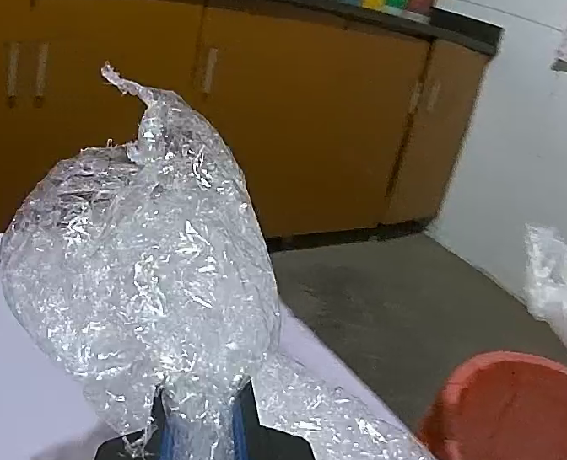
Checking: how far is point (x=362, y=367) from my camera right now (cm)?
About 119.9 cm.

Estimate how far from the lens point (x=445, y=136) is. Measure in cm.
About 177.3 cm.

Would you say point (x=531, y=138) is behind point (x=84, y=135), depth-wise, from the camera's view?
Yep.

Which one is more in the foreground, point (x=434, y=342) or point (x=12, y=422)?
Point (x=12, y=422).

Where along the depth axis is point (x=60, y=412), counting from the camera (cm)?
About 28.2 cm.

